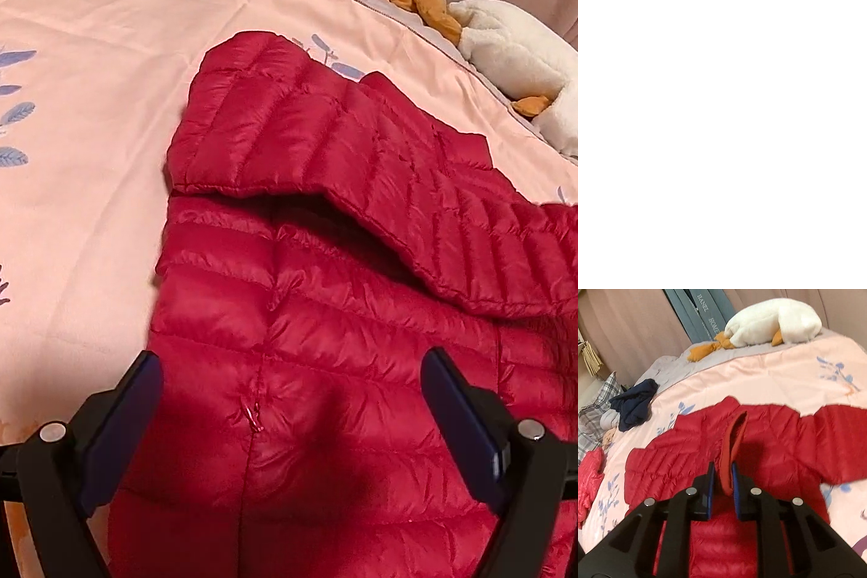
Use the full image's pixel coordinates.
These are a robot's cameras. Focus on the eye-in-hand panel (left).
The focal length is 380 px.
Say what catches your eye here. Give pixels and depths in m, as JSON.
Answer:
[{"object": "pink bedspread", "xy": [51, 197], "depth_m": 0.175}]

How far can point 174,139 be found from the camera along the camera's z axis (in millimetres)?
206

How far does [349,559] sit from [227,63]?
29.0 cm

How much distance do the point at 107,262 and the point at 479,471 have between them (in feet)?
0.58

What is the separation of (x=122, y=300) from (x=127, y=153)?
0.10 meters

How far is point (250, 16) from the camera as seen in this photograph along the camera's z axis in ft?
1.36

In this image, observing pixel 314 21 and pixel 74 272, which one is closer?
pixel 74 272

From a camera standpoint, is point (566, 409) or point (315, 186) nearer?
point (315, 186)

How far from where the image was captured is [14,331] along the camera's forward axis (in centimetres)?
13.6

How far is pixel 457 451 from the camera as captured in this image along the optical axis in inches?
3.44

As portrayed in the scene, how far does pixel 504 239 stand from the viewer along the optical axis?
24.8 cm

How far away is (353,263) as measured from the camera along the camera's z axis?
0.21 metres

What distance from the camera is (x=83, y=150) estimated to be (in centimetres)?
20.0

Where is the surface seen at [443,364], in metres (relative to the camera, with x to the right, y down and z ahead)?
(0.046, 0.023, 0.104)

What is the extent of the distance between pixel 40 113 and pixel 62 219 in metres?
0.10

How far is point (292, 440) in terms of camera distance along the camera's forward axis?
15.1 centimetres

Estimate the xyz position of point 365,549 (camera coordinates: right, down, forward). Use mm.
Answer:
(31, 111, 130)

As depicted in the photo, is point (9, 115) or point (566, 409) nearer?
point (9, 115)
